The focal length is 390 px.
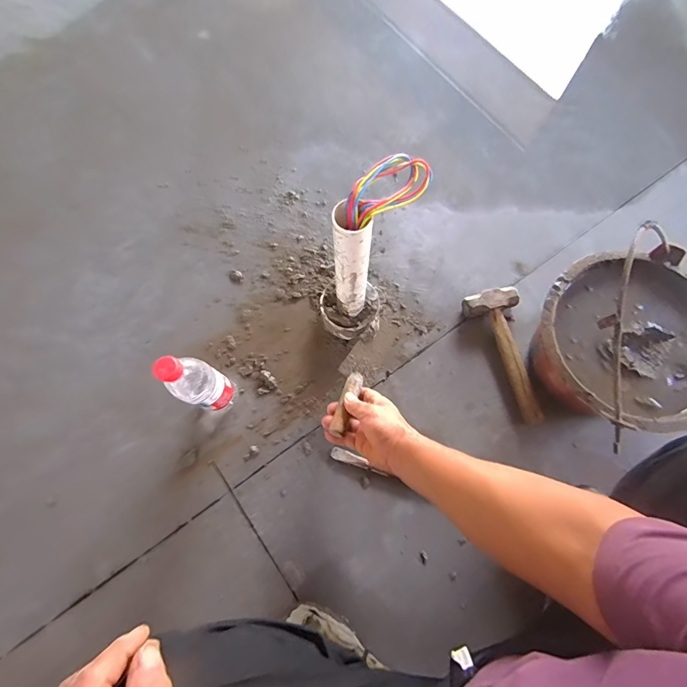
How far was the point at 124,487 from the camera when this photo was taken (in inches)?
26.14

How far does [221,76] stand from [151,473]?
906 millimetres

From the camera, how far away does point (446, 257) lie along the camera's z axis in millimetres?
785

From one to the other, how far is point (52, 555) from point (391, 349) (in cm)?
65.0

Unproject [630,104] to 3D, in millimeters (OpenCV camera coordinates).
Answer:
(660, -550, 896)

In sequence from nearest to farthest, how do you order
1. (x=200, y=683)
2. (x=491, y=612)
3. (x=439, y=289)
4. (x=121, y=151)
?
(x=200, y=683) → (x=491, y=612) → (x=439, y=289) → (x=121, y=151)

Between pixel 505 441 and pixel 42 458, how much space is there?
2.623 ft

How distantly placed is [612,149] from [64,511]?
1.282 meters

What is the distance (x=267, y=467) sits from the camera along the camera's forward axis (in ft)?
2.215

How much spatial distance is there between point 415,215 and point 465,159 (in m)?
0.170

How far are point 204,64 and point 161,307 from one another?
638 mm

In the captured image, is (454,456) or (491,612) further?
(491,612)

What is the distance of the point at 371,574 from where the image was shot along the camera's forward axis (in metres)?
0.618

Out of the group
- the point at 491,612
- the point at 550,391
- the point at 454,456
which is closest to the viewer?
the point at 454,456

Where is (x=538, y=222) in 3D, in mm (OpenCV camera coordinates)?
(405, -252, 811)

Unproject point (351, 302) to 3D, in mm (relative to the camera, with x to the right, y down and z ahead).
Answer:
(13, -69, 656)

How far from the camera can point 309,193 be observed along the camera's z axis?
2.769 ft

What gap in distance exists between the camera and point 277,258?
31.18 inches

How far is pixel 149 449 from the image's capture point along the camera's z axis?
685 mm

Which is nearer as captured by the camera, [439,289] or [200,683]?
[200,683]

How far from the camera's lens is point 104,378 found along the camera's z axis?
72.3cm

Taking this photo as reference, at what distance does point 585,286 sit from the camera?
0.627m

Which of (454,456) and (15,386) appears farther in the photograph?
(15,386)
